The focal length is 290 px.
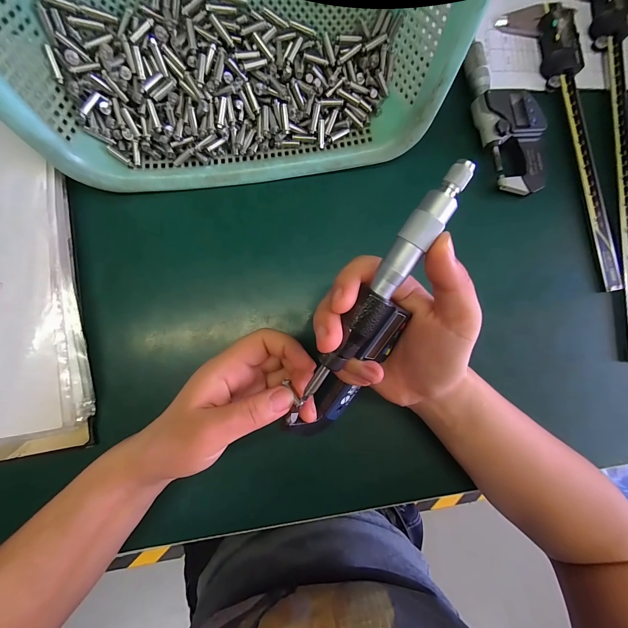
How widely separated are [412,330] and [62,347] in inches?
9.86

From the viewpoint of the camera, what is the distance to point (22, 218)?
21.7 centimetres

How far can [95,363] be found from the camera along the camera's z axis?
23.0cm

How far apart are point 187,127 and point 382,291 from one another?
0.691 ft

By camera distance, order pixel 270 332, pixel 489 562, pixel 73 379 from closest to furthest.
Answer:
pixel 270 332, pixel 73 379, pixel 489 562

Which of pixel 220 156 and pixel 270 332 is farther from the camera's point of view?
pixel 220 156

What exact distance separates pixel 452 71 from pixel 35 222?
32.2 cm

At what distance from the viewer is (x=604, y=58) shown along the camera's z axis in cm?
27.6

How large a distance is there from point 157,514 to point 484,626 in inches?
39.44

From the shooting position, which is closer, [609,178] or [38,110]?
[38,110]

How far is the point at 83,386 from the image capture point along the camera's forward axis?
0.719ft

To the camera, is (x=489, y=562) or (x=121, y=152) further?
(x=489, y=562)

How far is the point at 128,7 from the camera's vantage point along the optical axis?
0.20m

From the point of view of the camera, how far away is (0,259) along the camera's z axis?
21.4 cm

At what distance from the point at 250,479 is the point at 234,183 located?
0.25 m

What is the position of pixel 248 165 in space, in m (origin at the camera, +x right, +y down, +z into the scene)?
(-0.056, -0.128, 0.248)

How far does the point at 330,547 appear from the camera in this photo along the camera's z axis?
0.908 ft

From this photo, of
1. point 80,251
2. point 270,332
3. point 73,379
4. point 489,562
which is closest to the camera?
point 270,332

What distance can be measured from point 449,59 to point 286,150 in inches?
5.22

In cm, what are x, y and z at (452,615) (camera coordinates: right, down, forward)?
(10.2, 22.4, 21.4)

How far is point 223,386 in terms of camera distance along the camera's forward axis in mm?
178

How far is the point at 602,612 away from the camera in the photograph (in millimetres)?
188

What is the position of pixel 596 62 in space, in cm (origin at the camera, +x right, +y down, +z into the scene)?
(27.4, -24.4, 28.0)
